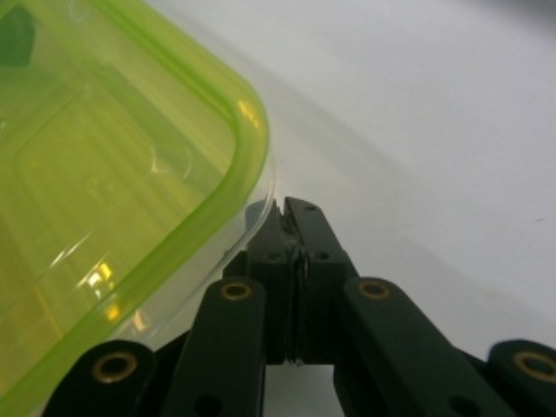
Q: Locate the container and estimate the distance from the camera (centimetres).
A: x=52, y=200, 15.4 centimeters
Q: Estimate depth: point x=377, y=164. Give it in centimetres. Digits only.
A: 13.9
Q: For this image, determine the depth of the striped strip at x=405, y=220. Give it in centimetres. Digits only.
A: striped strip not visible
